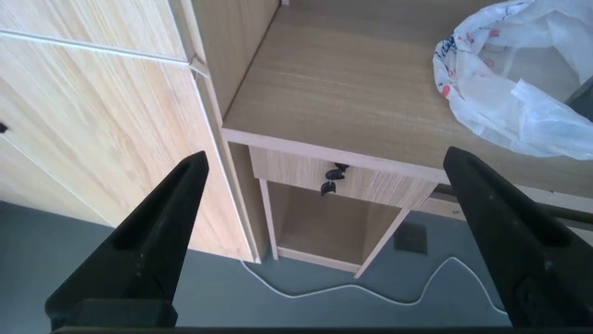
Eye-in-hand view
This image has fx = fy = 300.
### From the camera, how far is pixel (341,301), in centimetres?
~98.0 cm

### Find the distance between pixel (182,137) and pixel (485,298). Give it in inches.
~41.9 in

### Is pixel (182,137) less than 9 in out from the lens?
no

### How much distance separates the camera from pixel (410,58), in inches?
~20.3 in

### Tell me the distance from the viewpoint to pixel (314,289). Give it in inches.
~39.2 in

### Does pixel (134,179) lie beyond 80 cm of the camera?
no

